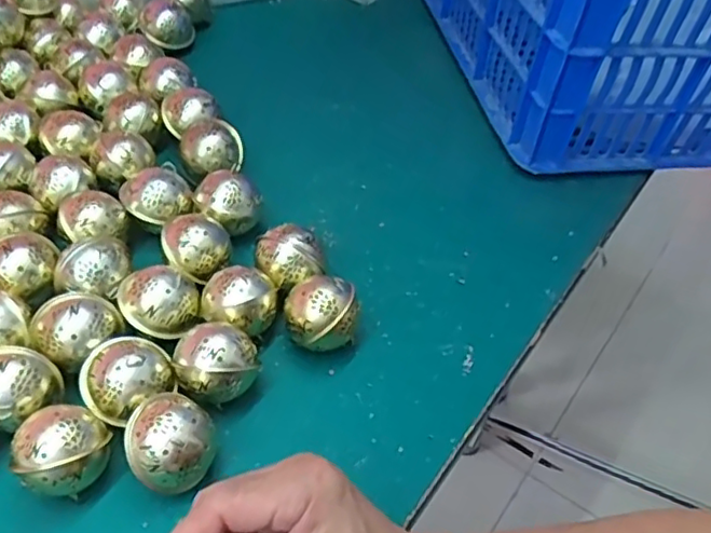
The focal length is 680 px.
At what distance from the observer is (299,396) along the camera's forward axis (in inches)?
19.38

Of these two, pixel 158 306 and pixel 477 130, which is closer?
pixel 158 306

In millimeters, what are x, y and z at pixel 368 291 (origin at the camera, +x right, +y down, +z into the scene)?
(11, 22, 568)

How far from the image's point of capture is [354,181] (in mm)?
679

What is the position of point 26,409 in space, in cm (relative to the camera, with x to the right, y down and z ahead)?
(-21.7, 9.4, 43.3)

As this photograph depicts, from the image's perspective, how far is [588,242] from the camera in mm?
641

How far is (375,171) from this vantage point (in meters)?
0.690

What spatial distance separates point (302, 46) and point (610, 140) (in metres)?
0.425

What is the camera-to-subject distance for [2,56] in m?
0.751

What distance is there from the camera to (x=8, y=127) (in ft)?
2.159

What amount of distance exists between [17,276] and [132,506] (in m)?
0.205

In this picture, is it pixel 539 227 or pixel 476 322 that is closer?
pixel 476 322

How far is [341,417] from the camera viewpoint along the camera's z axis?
0.484 m

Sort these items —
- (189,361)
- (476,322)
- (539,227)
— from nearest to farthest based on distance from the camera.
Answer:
(189,361)
(476,322)
(539,227)

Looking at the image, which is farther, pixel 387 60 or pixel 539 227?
pixel 387 60

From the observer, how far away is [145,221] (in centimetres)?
58.0

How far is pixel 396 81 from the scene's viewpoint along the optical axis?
853 millimetres

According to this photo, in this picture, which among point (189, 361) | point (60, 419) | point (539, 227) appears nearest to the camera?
point (60, 419)

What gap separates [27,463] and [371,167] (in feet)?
1.402

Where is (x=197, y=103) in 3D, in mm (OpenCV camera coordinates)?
(-159, -164, 691)

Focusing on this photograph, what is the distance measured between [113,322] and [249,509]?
236mm

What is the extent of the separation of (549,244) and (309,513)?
407 millimetres

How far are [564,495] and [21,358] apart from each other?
1.165 metres
